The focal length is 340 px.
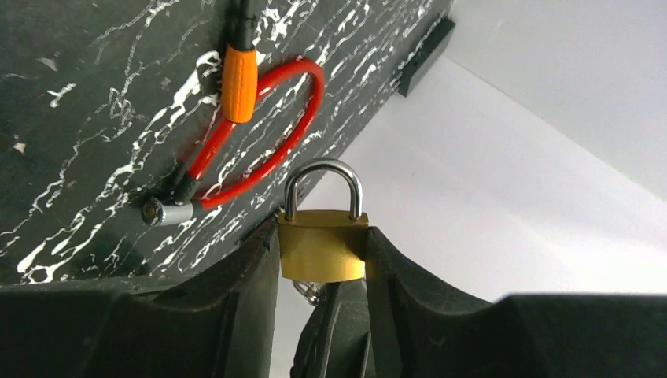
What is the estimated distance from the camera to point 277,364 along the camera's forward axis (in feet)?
2.421

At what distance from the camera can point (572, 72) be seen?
0.644 meters

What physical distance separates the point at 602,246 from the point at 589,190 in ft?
0.407

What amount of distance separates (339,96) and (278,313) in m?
0.499

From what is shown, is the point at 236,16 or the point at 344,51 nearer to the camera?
the point at 236,16

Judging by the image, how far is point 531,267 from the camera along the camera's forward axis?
72.8cm

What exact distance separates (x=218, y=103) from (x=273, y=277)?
20.5 centimetres

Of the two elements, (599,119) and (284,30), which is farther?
(599,119)

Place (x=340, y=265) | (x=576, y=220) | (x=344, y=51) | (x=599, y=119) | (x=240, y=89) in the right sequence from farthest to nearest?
1. (x=576, y=220)
2. (x=599, y=119)
3. (x=344, y=51)
4. (x=240, y=89)
5. (x=340, y=265)

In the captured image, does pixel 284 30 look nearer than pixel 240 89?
No

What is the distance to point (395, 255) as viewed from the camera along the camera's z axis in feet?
0.346

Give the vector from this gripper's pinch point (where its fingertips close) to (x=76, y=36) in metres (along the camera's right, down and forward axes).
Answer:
(-0.118, -0.093, 0.012)

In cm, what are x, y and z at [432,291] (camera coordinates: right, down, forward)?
(2.4, 2.3, 7.7)

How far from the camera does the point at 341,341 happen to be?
161 millimetres

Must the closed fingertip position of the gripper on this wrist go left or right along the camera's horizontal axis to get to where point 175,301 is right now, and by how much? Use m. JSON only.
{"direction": "left", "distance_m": 0.028}

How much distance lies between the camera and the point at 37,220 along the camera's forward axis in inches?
8.35

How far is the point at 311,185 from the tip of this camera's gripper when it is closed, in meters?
0.596

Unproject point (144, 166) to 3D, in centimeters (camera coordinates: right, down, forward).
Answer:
(-14.2, -2.0, 26.2)

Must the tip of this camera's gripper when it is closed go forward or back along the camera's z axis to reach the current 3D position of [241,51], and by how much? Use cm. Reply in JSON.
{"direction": "forward", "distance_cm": 9.2}

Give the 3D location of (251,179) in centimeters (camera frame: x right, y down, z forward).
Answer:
(-9.6, -1.6, 43.2)

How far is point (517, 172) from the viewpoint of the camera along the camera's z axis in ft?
2.536

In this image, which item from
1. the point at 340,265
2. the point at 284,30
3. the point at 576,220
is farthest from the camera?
the point at 576,220

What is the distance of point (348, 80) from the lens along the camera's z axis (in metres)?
0.504

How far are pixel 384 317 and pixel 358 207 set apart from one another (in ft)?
0.180

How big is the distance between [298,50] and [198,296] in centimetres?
30.7

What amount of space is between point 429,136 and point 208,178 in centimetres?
59.4

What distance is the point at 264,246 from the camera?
0.114m
